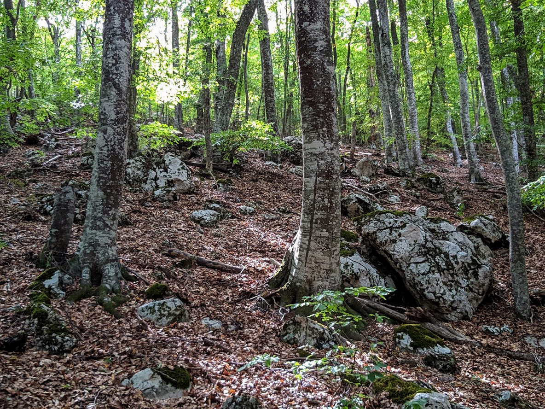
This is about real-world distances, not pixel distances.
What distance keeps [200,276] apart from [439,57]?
18.3 m

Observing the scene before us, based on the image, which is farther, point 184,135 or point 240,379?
point 184,135

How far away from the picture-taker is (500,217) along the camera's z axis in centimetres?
1018

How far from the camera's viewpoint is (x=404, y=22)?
1427 centimetres

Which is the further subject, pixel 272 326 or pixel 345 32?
pixel 345 32

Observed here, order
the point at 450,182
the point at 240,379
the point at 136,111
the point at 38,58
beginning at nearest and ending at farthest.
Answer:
the point at 240,379 < the point at 38,58 < the point at 136,111 < the point at 450,182

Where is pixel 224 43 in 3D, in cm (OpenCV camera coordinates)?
(-251, -840, 1527)

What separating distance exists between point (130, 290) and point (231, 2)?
38.4 feet

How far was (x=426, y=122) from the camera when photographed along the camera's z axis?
19031 mm

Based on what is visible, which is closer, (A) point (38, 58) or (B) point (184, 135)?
(A) point (38, 58)

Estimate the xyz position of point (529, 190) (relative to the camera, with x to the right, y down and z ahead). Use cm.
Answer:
(506, -27, 576)

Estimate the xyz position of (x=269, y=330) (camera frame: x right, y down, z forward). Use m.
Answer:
(-0.05, 1.96, 4.57)

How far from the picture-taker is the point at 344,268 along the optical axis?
574 cm

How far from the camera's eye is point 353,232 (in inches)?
321

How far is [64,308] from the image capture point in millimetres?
3994

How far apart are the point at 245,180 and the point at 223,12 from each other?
6.68 meters

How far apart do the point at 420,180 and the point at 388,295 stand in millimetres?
8351

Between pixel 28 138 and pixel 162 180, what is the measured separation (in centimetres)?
783

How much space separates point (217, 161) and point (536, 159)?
11.4 metres

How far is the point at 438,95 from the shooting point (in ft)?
61.1

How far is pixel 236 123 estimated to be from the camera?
75.8ft

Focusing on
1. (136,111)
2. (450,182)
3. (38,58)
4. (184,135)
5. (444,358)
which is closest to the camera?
(444,358)

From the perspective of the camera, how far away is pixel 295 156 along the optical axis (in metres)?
14.7
